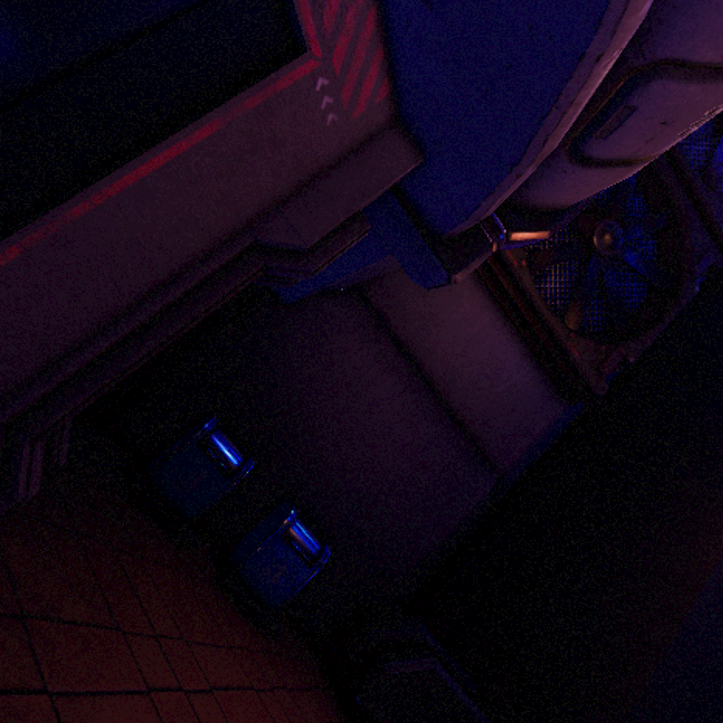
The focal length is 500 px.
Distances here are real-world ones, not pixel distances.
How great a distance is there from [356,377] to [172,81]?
6.51m

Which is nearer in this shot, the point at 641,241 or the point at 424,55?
the point at 424,55

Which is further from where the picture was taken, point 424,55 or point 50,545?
point 50,545

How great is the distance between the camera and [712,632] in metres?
7.30

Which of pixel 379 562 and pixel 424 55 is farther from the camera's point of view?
pixel 379 562

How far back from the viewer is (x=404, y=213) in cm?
275

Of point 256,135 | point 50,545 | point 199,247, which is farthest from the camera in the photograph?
point 50,545

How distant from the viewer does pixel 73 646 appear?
2942 mm

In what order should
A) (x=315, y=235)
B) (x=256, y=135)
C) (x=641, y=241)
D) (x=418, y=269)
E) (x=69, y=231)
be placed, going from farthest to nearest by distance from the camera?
(x=641, y=241) > (x=418, y=269) > (x=315, y=235) > (x=256, y=135) > (x=69, y=231)

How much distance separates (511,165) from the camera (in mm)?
1948

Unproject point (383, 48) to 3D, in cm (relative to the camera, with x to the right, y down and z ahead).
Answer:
(10, -132, 201)

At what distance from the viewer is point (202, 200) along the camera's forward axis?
6.20ft

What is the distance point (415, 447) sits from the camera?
839 centimetres

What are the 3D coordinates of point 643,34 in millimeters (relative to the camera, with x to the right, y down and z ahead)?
(1008, -1169, 1694)

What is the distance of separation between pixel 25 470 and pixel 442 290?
23.6ft

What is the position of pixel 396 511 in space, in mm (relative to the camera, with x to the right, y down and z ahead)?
(583, 2445, 8318)

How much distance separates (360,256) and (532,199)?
56.4 inches

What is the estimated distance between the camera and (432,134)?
7.14 feet

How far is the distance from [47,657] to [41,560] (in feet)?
2.47

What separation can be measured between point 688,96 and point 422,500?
7.37 meters

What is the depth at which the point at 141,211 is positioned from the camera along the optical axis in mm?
1763

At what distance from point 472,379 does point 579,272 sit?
273cm

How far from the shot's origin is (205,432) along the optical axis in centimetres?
630
